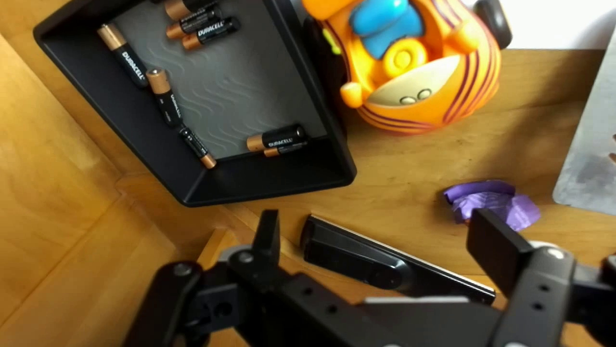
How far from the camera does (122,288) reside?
395 mm

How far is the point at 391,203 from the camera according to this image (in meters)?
0.326

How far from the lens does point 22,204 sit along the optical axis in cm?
32.0

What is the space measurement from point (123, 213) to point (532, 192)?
1.345ft

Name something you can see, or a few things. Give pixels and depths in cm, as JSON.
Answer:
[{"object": "orange-and-yellow toy car", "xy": [428, 63], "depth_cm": 16.7}, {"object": "black tray", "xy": [260, 180], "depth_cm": 29.7}]

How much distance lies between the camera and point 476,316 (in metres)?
0.090

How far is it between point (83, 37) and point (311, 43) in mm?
176

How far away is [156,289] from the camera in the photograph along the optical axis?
0.323 ft

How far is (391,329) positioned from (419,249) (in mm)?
295

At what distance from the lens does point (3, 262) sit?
11.89 inches

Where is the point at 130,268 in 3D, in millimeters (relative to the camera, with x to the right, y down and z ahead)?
(-207, 106, 406)

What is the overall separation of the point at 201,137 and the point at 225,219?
0.101 meters

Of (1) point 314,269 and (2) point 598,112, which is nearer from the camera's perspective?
(2) point 598,112

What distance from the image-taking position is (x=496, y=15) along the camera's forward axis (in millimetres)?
174

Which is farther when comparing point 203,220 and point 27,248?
point 203,220

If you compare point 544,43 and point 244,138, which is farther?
point 244,138

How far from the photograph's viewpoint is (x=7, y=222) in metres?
0.307

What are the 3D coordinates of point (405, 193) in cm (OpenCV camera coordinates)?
(8.5, 1.6, 31.3)
